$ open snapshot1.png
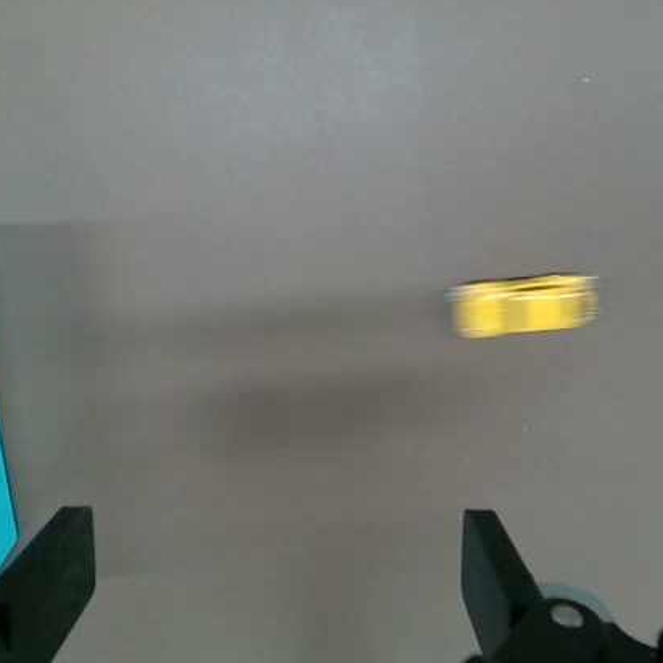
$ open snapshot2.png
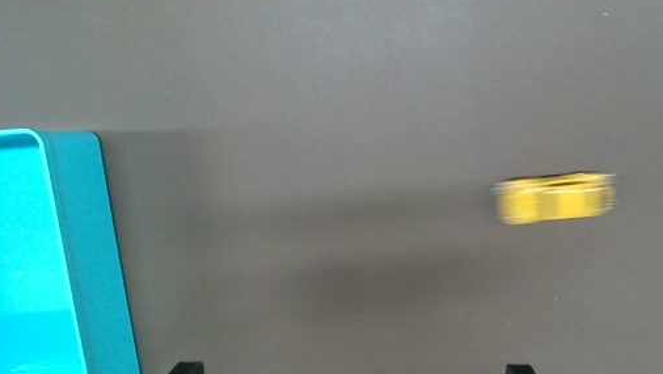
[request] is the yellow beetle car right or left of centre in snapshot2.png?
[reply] right
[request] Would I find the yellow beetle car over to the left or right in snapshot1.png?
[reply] right
